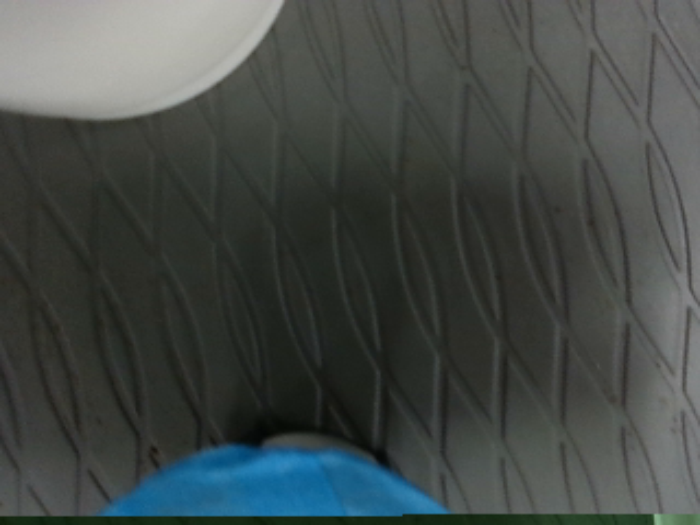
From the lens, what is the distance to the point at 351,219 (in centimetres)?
10.6

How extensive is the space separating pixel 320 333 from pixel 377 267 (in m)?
0.01

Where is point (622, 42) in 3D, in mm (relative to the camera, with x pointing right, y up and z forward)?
(41, 34, 106)

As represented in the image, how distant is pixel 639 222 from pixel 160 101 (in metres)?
0.08

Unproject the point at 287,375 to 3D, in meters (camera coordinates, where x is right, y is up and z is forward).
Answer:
(-0.012, -0.018, 0.107)

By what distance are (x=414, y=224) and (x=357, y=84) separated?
0.93 inches

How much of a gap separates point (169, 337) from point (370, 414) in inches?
1.35

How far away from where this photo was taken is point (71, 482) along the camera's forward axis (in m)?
0.11

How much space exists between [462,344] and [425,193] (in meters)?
0.03

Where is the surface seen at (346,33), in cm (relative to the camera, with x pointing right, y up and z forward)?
(-0.2, 3.5, 10.5)

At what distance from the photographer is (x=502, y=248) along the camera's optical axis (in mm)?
107

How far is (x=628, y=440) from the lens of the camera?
4.32 inches

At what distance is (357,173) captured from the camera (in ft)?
0.35

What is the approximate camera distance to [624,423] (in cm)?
10.9

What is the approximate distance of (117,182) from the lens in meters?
0.10

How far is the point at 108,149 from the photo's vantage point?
0.10 metres

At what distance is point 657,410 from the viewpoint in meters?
0.11

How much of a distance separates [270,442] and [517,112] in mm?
65
